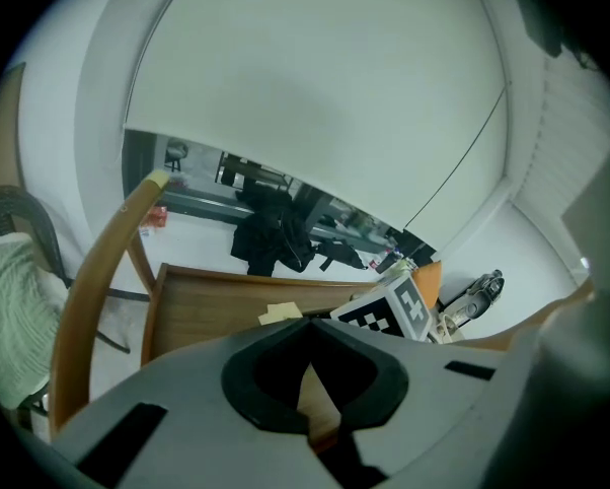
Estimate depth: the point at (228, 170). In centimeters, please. ~124.4 cm
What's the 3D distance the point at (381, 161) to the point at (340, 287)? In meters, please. ~0.651 m
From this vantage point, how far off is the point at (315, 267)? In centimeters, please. ~86.3 cm
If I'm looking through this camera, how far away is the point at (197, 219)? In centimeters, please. ~64.1 cm
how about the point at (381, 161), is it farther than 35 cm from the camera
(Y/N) Y
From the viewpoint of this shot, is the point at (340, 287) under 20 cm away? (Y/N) N
